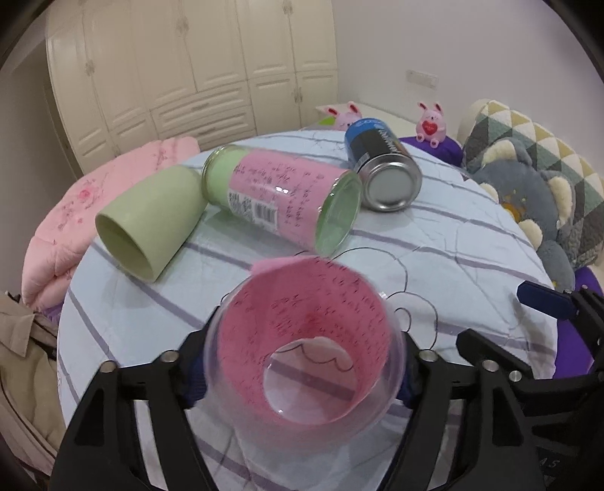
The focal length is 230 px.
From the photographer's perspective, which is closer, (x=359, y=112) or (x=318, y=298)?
(x=318, y=298)

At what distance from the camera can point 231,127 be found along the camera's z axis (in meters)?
1.660

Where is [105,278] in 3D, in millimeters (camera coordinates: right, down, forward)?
(-202, 31, 184)

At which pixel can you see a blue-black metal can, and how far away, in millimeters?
(385, 162), 173 millimeters

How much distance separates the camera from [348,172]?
0.149m

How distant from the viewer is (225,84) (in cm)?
139.1

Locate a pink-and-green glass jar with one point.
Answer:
[279, 196]

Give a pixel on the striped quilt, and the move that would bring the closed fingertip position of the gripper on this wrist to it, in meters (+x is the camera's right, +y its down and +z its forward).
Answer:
(453, 234), offset (0.145, -0.048, 0.049)

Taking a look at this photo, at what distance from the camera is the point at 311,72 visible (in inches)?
60.26

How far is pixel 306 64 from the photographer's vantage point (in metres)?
1.467

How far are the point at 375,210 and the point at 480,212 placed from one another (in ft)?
0.425

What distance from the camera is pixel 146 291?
170 millimetres

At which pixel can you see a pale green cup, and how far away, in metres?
(151, 219), 0.153 metres

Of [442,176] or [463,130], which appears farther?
[463,130]

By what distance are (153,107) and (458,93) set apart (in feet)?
6.492

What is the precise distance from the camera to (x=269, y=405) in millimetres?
107

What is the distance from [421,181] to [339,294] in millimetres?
146

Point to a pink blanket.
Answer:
[76, 212]

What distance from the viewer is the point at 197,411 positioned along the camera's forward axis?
103mm

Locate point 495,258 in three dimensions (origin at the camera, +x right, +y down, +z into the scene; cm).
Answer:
(18.1, 0.8, 15.4)

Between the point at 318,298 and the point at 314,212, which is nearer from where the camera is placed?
the point at 318,298

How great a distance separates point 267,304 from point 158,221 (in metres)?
0.119
